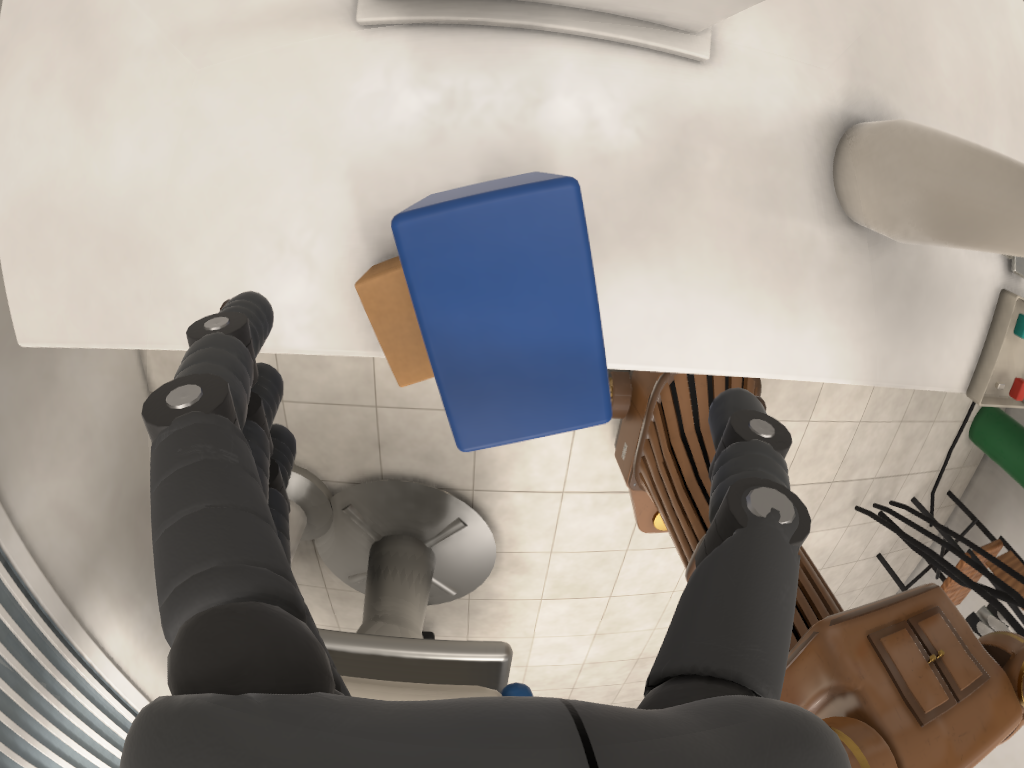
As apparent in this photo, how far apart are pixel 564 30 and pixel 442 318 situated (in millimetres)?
264

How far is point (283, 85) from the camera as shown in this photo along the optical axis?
0.291m

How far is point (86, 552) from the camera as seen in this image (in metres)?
0.939

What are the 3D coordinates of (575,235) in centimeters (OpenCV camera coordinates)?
(2.6, -6.1, 18.3)

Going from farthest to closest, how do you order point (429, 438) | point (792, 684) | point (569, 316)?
point (429, 438)
point (792, 684)
point (569, 316)

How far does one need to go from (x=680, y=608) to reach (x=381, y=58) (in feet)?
1.273

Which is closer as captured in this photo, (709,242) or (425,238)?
(425,238)

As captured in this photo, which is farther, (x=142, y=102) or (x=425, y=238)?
(x=142, y=102)

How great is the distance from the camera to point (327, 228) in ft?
1.149

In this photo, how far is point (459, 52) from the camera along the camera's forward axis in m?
0.294

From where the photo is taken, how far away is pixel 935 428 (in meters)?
1.670

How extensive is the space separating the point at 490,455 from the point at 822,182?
4.303 ft

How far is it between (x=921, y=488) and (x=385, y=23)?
301.9cm

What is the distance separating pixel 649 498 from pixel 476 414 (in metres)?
1.249

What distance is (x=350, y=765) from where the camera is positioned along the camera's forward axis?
0.024 m

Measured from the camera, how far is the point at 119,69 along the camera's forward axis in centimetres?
25.2

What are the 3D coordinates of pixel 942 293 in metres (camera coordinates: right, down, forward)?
(0.546, -0.115, 0.403)

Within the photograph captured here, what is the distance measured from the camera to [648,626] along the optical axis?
209.0 cm

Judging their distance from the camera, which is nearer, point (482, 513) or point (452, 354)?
point (452, 354)

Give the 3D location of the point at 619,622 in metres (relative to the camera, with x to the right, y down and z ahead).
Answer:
(0.530, 1.175, 2.045)

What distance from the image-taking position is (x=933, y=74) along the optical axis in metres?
0.280

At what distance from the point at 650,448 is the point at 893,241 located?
2.909 feet

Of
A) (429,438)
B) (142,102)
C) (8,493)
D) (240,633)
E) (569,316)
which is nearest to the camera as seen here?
(240,633)
